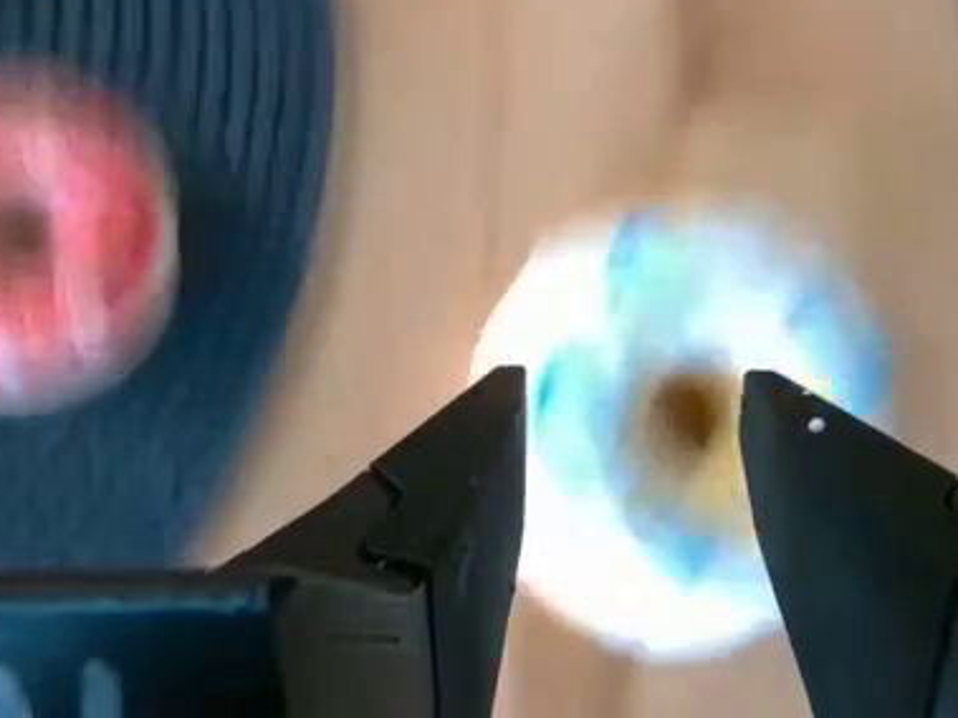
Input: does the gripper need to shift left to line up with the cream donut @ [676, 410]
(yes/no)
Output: No
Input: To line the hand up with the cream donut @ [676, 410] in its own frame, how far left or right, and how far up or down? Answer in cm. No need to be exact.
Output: The gripper should go 1cm right and 3cm down.
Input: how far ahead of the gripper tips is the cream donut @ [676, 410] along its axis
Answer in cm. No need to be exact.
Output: It's 5cm.
